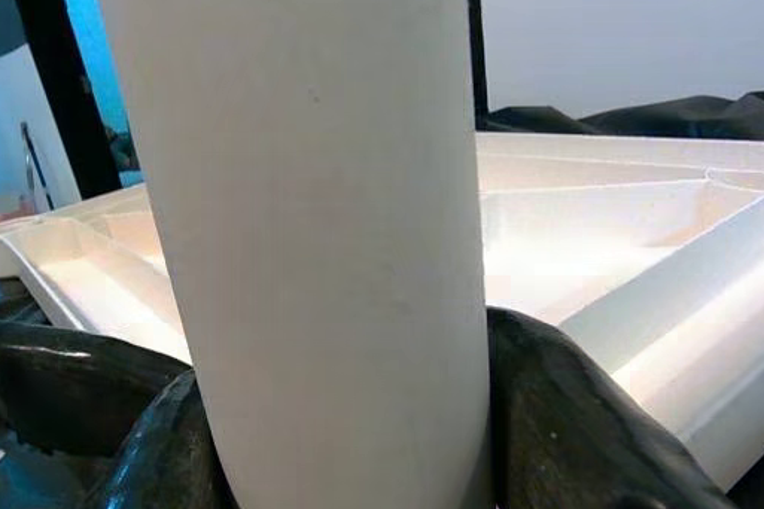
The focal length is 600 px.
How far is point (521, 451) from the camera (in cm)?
6.7
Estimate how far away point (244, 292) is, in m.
0.06
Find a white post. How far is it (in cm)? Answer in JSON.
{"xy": [294, 72], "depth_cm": 5.5}
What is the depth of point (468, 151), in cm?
6.4
